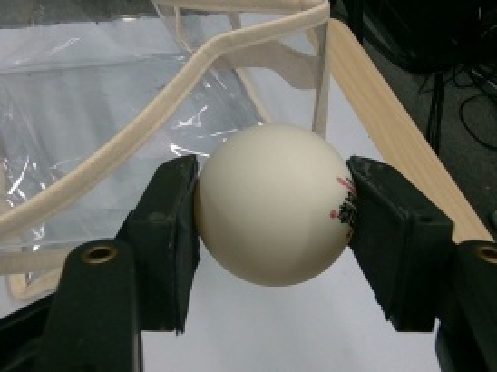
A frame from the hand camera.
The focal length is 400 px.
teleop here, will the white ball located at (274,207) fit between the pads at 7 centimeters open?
yes
